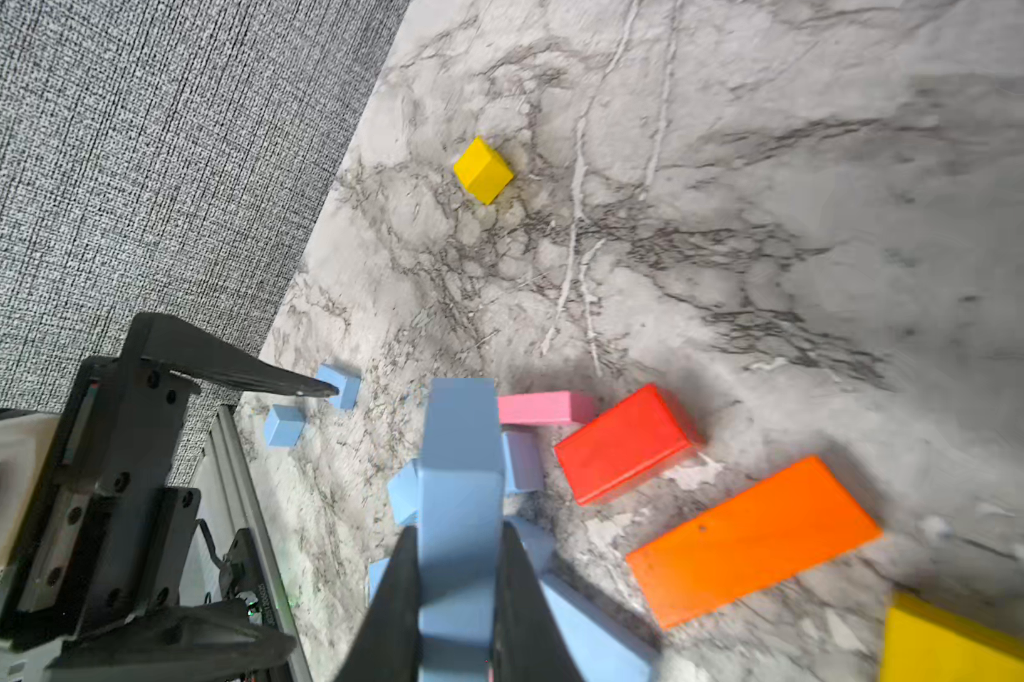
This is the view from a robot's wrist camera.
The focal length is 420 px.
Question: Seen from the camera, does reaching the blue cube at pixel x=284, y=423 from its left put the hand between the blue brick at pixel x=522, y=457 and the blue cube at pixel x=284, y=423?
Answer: no

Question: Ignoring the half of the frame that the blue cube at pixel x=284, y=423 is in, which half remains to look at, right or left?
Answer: right

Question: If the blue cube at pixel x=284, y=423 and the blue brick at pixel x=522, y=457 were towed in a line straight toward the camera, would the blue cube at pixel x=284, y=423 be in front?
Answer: no

